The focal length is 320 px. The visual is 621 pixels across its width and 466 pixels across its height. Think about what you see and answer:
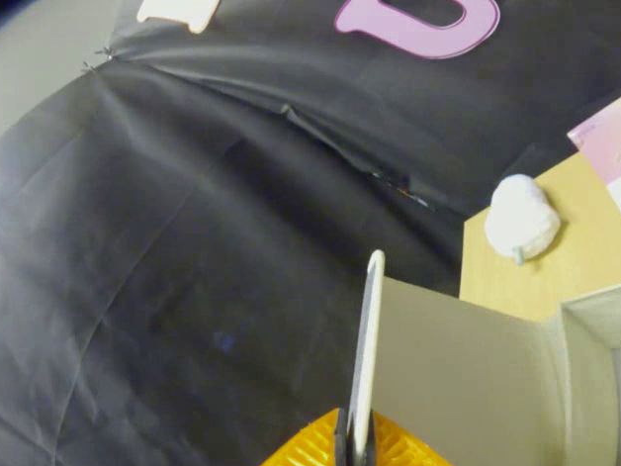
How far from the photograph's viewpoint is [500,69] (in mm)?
553

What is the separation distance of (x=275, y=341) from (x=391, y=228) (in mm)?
451

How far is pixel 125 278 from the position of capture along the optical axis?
1.683ft

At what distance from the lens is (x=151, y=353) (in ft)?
1.53

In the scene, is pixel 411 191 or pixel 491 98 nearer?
pixel 491 98

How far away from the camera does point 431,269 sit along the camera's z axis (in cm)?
81.6

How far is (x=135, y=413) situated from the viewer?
0.40 meters

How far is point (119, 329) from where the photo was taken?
1.515 feet

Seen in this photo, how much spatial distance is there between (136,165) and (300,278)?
1.539 ft

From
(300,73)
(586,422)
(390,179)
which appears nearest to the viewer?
(586,422)

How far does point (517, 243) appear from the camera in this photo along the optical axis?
0.47m

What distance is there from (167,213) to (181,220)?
0.115 ft

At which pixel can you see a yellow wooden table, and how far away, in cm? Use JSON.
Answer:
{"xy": [589, 258], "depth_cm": 37.4}

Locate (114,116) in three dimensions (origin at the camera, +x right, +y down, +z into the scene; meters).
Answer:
(-0.538, -0.389, 0.709)

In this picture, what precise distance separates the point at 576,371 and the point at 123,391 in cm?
60.4

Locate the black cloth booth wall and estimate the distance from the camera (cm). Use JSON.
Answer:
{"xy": [133, 297], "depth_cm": 50.3}

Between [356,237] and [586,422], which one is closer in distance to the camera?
[586,422]

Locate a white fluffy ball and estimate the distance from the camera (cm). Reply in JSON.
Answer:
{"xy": [520, 217], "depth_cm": 45.2}

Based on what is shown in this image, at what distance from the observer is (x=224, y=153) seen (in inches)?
29.07

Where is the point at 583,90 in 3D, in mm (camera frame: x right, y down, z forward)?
(578, -424, 469)
